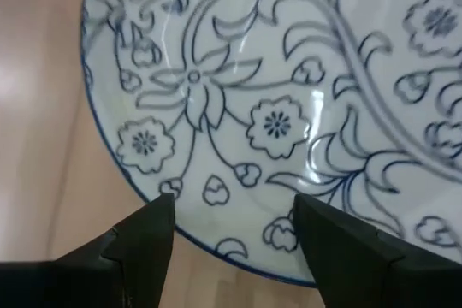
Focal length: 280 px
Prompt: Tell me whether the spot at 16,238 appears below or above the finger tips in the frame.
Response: below

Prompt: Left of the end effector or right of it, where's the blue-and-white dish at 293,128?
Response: right

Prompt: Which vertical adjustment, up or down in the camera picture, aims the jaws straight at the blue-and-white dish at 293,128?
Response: up

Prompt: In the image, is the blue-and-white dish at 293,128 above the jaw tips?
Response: yes

